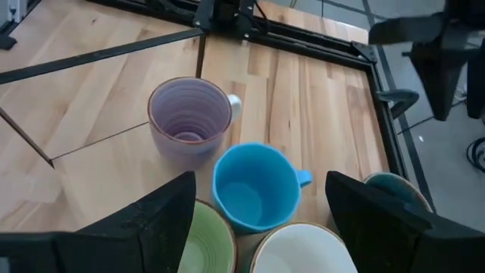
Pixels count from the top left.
### If the gripper ignored the item closer to the image's bottom edge, which of the blue mug at x=254, y=186 or the purple mug at x=189, y=117 would it pick?
A: the blue mug
B: the purple mug
B

### Suppose the purple mug at x=189, y=117 and the white mug at x=304, y=250 were aligned directly in front of the lens, one behind the other. Which would hide the other, the purple mug at x=189, y=117 or the white mug at x=304, y=250?
A: the white mug
B: the purple mug
A

### If the purple mug at x=189, y=117 and the white mug at x=304, y=250 were towed in a line straight toward the camera, would the white mug at x=304, y=250 be in front?
A: yes
B: no
A

### If a zoomed-in crop is centered on the white mug at x=304, y=250 and I want it on the purple mug at x=189, y=117 instead, which way do I slide the crop, left or right?
A: left
B: right
A

